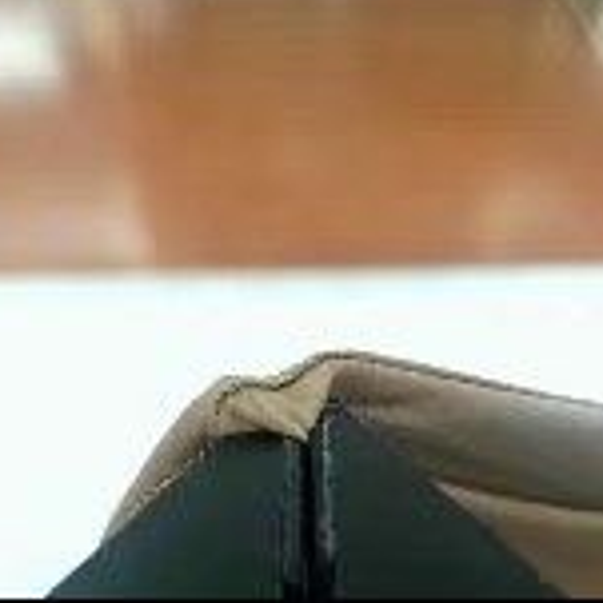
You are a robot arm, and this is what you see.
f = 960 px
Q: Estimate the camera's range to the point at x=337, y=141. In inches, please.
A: 40.4in.
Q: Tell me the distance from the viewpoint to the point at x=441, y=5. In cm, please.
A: 122.1cm.
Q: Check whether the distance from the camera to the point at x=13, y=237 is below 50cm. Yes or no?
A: No.
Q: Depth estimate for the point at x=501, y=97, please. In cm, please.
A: 107.8cm.
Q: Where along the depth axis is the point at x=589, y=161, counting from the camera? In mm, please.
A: 998mm.
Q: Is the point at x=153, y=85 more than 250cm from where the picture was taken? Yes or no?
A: No.
